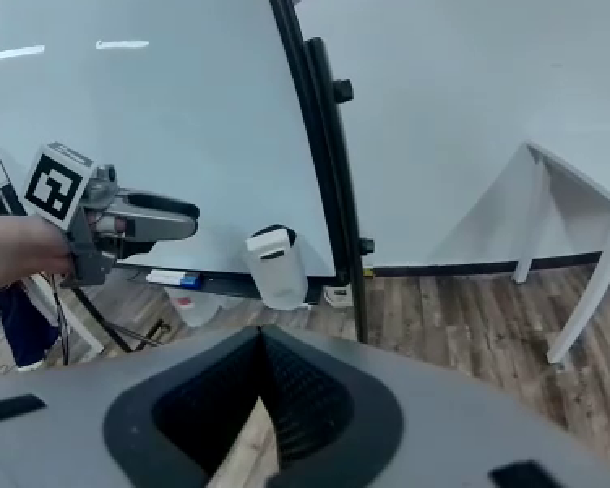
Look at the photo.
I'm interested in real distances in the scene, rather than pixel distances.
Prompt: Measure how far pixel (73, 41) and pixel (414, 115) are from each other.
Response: 118.4 cm

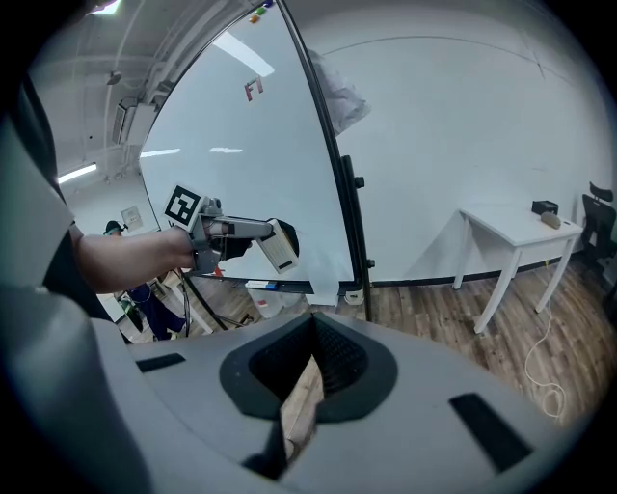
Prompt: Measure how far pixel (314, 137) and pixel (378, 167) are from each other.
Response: 93.0 cm

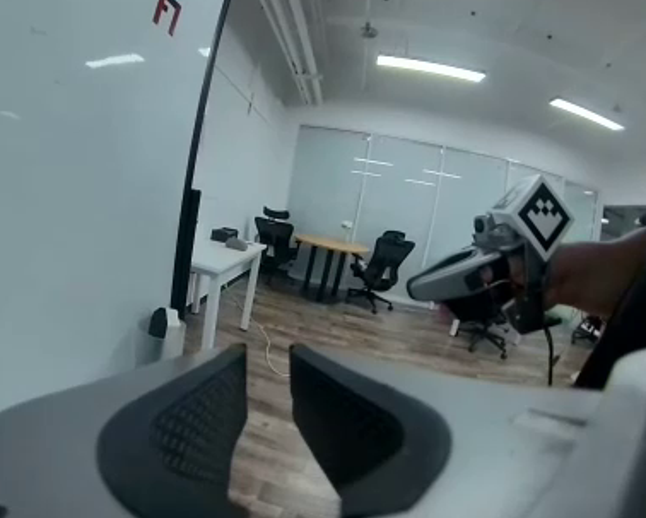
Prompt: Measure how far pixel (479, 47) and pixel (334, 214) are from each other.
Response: 320.9 cm

